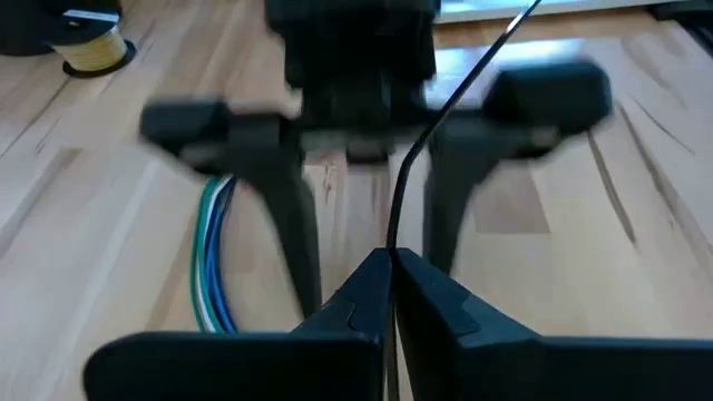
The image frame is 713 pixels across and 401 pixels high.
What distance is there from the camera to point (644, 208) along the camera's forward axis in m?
0.222

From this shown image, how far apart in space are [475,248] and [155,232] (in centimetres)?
19.9

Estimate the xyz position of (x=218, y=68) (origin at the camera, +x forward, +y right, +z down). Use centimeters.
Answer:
(33.5, -13.1, -12.6)

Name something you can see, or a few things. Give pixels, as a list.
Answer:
- ziptie [407,166]

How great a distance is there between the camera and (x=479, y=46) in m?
0.336

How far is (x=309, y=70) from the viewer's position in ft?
0.488

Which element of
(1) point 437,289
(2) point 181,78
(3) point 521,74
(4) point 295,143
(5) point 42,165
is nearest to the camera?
(1) point 437,289

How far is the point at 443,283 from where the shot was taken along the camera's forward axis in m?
0.080

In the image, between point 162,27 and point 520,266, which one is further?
point 162,27

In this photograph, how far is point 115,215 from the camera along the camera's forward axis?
0.781ft

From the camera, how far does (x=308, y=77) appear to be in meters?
0.150

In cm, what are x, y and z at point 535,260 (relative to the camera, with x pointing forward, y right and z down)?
(20.5, 10.1, 3.2)

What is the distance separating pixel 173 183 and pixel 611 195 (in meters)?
0.294

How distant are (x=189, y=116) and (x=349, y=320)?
0.118m

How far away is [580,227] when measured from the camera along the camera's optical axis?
0.217m

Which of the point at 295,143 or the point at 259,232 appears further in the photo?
the point at 259,232

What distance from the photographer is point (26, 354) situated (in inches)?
7.31
